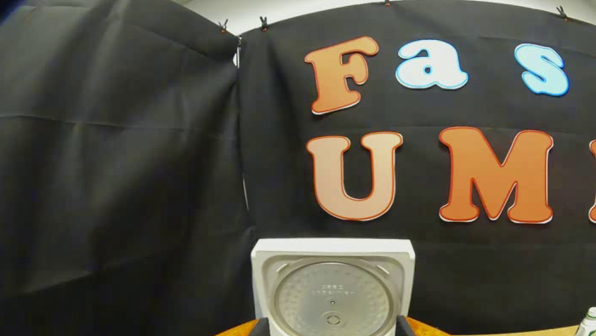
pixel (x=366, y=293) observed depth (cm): 35
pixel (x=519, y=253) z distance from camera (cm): 55
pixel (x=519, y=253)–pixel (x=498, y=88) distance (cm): 57
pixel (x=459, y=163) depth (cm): 68
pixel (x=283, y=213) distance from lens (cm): 102
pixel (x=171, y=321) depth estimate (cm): 63
